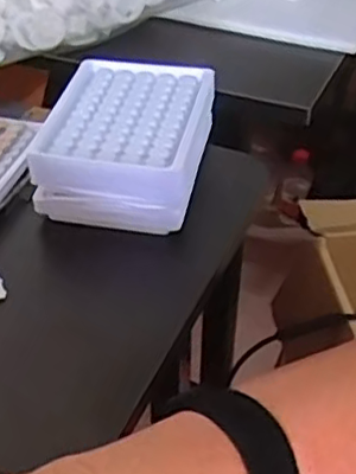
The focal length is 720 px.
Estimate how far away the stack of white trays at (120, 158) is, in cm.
49.4
